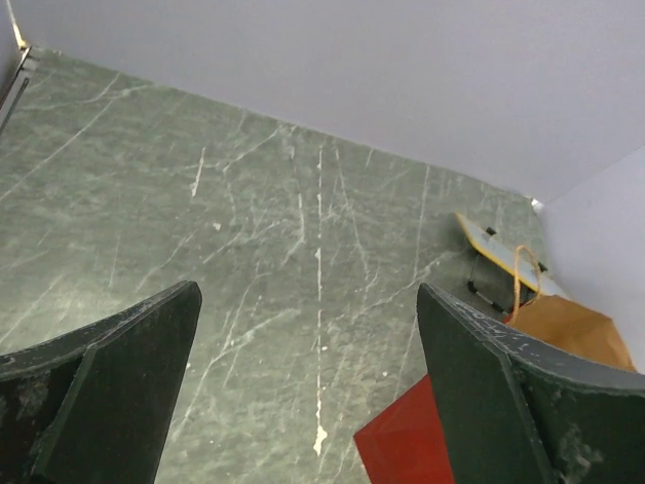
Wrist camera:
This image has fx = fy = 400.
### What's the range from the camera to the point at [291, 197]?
Approximately 736 mm

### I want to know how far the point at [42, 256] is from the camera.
Approximately 531 mm

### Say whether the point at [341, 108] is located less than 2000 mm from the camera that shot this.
Yes

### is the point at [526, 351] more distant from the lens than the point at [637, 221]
No

